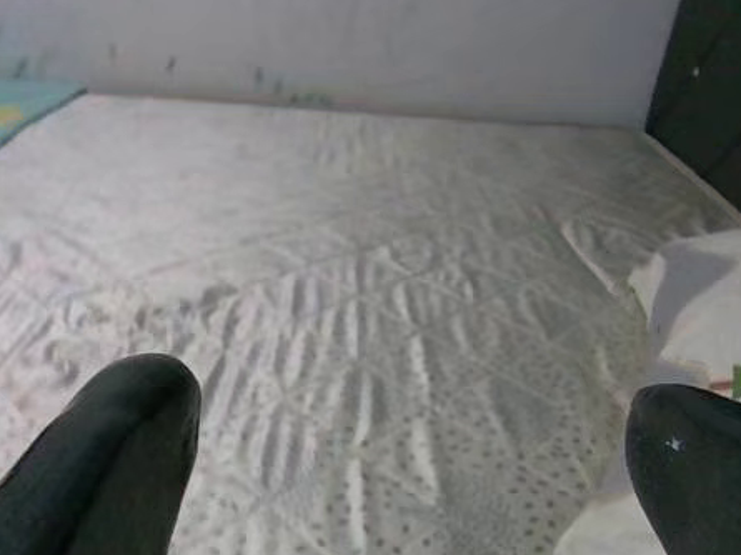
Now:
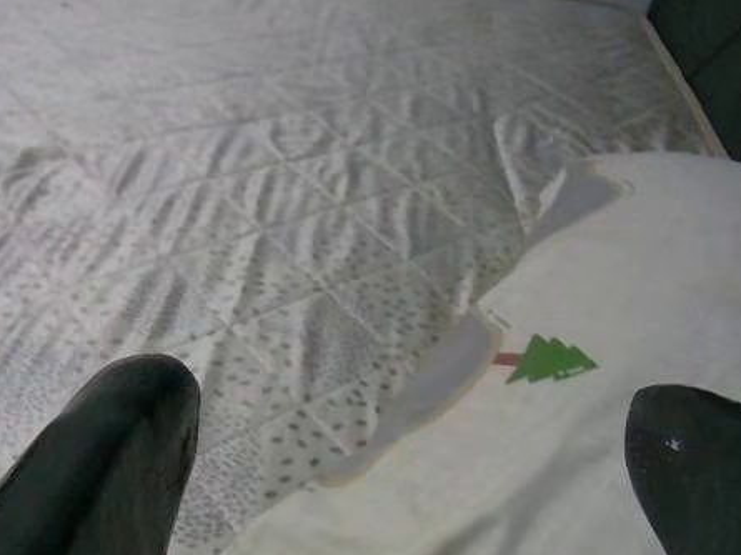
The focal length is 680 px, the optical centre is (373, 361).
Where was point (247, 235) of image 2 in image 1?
[413, 336]
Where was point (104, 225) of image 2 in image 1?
[296, 341]
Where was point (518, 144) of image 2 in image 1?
[589, 243]
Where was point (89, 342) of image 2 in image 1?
[328, 432]
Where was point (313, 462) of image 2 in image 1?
[550, 504]
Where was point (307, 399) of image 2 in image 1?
[521, 457]
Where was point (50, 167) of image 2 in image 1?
[231, 301]
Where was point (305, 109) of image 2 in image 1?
[409, 234]
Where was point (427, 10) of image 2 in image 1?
[469, 148]
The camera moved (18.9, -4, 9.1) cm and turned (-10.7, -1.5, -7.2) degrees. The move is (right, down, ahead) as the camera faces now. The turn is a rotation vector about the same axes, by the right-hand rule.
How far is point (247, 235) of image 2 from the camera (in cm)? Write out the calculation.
Same point in image 1: (413, 336)
Lens distortion: small
Without the rotation = (413, 336) rotated by (10.7, 1.5, 7.2) degrees = (443, 213)
Shift in x = 443 − 247 = 196 px
Pixels from centre = 443 − 373 = 70 px
Depth = (focal length × move right − pixels from centre × move ahead) ÷ shift = (680 × 18.9 − 70 × 9.1) ÷ 196 = (12852 − 637) ÷ 196 = 12215 ÷ 196 = 62.3 cm
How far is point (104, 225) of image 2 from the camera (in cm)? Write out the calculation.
Same point in image 1: (296, 341)
Lens distortion: small
Without the rotation = (296, 341) rotated by (10.7, 1.5, 7.2) degrees = (324, 204)
Shift in x = 324 − 104 = 220 px
Pixels from centre = 324 − 373 = -49 px
Depth = (focal length × move right − pixels from centre × move ahead) ÷ shift = (680 × 18.9 − (-49) × 9.1) ÷ 220 = (12852 − (-445.9)) ÷ 220 = 13297.9 ÷ 220 = 60.4 cm
